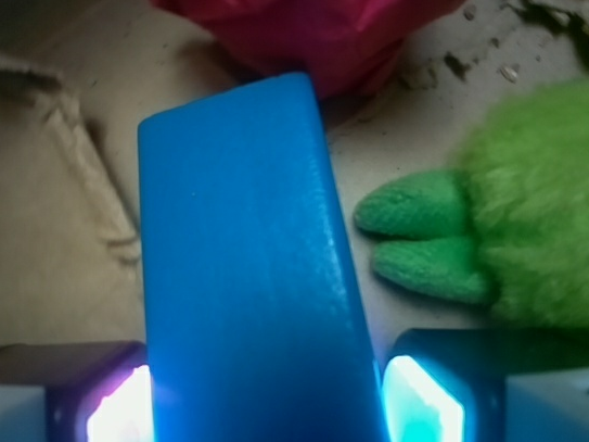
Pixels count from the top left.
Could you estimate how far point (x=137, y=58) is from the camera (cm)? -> Approx. 10.4 centimetres.
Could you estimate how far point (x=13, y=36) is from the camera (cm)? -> Approx. 11.2 centimetres.
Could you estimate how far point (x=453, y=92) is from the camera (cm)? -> Approx. 9.2 centimetres.
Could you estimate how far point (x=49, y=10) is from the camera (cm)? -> Approx. 11.3 centimetres.
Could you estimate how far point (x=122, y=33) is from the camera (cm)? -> Approx. 10.7 centimetres.
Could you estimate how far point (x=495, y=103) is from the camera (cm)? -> Approx. 9.0 centimetres.
